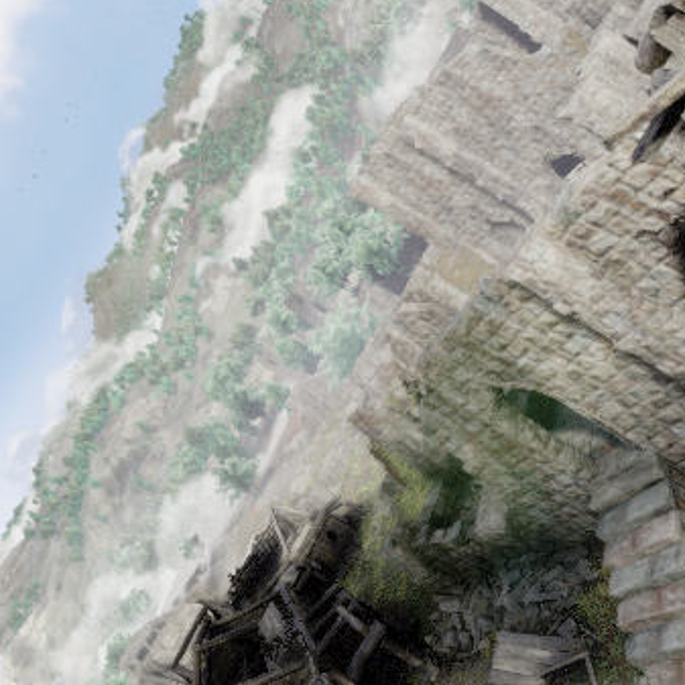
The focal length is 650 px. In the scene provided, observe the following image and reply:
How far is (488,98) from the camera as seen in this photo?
34.5 meters

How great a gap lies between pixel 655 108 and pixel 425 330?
26224 millimetres

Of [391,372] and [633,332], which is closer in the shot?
[633,332]

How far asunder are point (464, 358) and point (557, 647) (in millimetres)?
8488

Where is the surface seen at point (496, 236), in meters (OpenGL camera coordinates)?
(8.68, 6.38, -39.77)

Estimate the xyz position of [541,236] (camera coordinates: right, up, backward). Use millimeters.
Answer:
(4467, 2540, -15974)

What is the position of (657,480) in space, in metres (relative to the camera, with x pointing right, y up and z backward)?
(7.87, -3.42, -18.81)

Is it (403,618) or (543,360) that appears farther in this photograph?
(403,618)

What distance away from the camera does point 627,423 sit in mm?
18923

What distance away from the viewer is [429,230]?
40453 millimetres

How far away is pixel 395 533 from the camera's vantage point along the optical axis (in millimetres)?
26708

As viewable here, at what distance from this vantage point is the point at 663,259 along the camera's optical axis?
15585mm

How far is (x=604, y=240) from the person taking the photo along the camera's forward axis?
1575 centimetres

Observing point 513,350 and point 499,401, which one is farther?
point 499,401

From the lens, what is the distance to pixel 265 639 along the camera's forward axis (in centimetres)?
3550

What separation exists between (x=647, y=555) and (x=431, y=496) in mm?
11540

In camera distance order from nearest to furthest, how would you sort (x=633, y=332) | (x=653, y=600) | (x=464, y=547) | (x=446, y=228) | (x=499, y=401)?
1. (x=633, y=332)
2. (x=653, y=600)
3. (x=499, y=401)
4. (x=464, y=547)
5. (x=446, y=228)

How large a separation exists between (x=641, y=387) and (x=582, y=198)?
550 cm

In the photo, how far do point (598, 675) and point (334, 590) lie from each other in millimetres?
16323

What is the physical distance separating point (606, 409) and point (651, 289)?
3984 millimetres

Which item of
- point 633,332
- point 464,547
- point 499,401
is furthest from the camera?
point 464,547

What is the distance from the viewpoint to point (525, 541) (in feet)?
75.2

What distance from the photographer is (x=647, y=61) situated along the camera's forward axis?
8.83 m
